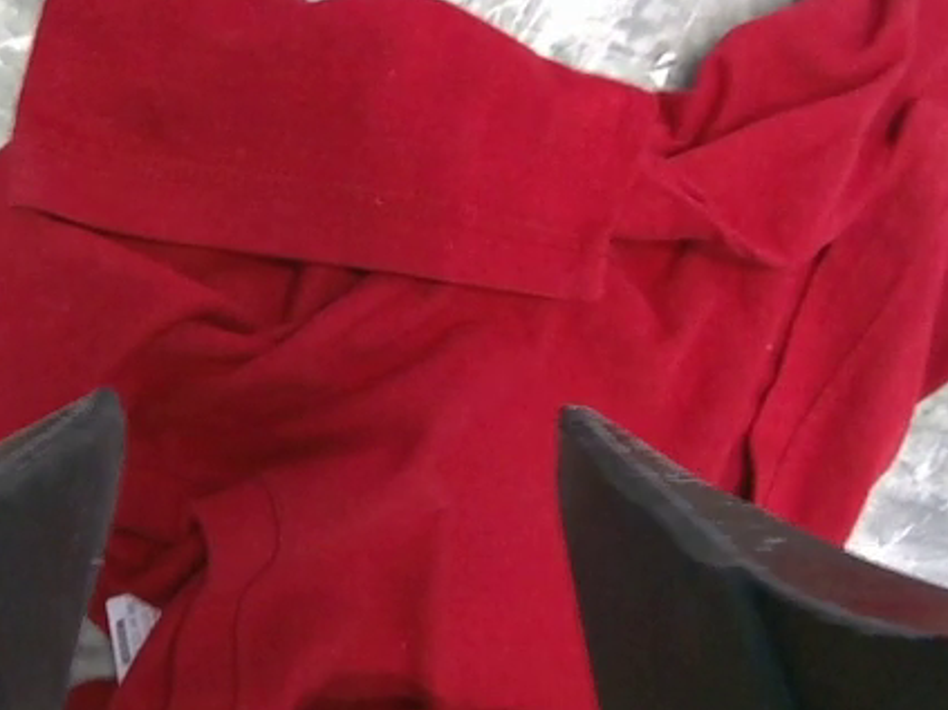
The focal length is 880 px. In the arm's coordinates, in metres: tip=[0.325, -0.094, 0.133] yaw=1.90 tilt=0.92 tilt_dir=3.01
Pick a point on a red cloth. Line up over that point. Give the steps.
Red cloth: pixel (346, 234)
Where the gripper would land: (163, 353)
Offset right in the picture: about 0.052 m
Offset up in the picture: about 0.033 m
Picture right, in the arm's axes = (cos(yaw), sin(yaw)) = (cos(1.90), sin(1.90)) = (-0.323, 0.946)
Picture up, in the arm's axes = (-sin(yaw), cos(yaw)) = (-0.946, -0.323)
Move = offset right * picture right + offset up * picture up = 0.052 * (-0.323, 0.946) + 0.033 * (-0.946, -0.323) = (-0.048, 0.039) m
New position = tip + move = (0.325, -0.094) + (-0.048, 0.039) = (0.277, -0.055) m
Length of the move = sqrt((-0.048)^2 + 0.039^2) = 0.062 m
Lined up before the move (within 0.02 m)? 0.062 >= 0.02, so no
